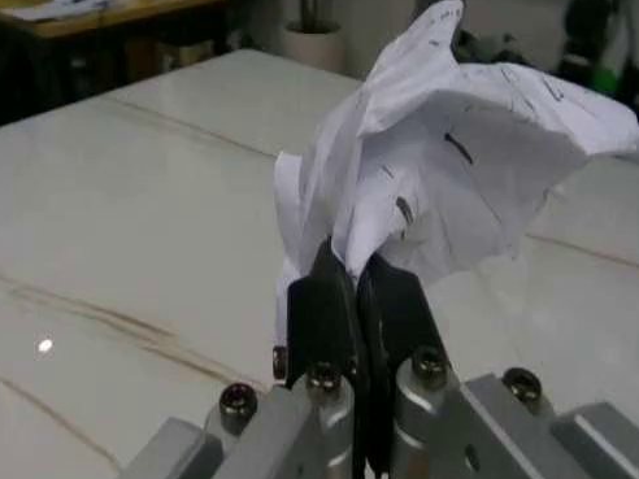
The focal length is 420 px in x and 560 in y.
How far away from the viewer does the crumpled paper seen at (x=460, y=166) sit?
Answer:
Roughly 13.6 centimetres.
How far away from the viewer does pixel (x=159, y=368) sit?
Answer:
Roughly 33.7 centimetres.
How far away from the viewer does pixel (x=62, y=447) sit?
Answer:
Roughly 28.5 centimetres.
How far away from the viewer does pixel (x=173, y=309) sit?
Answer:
Roughly 38.6 centimetres.
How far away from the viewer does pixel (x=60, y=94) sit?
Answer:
Roughly 132.7 centimetres.
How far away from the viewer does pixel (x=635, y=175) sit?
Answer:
Roughly 59.7 centimetres.
